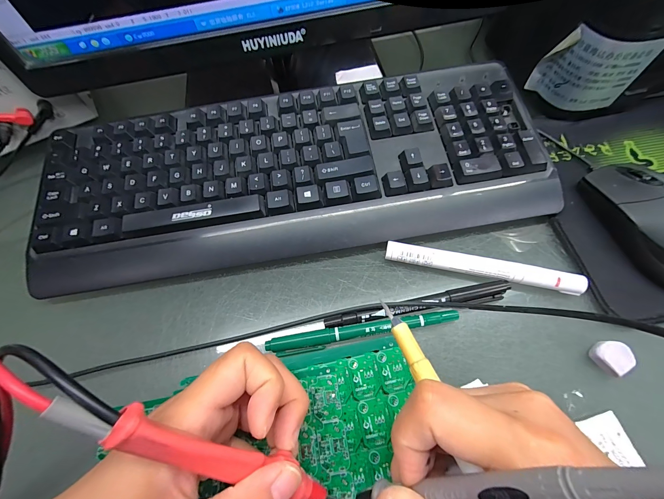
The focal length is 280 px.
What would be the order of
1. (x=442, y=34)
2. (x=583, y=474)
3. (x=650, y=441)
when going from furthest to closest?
(x=442, y=34) → (x=650, y=441) → (x=583, y=474)

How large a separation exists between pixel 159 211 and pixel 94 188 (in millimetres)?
71

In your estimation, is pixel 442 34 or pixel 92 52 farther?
pixel 442 34

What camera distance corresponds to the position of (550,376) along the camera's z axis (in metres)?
0.192

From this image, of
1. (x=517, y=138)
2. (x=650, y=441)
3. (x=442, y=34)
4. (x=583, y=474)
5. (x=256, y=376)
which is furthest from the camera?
(x=442, y=34)

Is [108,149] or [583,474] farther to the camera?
[108,149]

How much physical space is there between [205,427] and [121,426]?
0.037m

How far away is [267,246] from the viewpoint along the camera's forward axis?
0.229 meters

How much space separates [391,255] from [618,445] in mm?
178

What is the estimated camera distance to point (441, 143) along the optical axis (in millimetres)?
248

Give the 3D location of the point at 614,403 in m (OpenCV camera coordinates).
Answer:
(0.185, 0.100, 0.184)

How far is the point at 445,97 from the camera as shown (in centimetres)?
25.4

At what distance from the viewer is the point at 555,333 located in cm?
20.3

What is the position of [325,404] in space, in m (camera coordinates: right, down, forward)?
(-0.004, 0.098, 0.177)

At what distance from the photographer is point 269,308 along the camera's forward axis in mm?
222

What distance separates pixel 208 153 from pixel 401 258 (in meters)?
0.188

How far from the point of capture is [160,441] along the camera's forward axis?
0.098 meters

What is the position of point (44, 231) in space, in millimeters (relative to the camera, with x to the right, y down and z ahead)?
(-235, -15, 229)

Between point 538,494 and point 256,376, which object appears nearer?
point 538,494

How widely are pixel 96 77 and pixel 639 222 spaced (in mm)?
464

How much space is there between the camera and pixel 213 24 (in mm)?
236

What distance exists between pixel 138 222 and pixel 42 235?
0.078 metres

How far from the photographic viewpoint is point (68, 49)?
9.21 inches
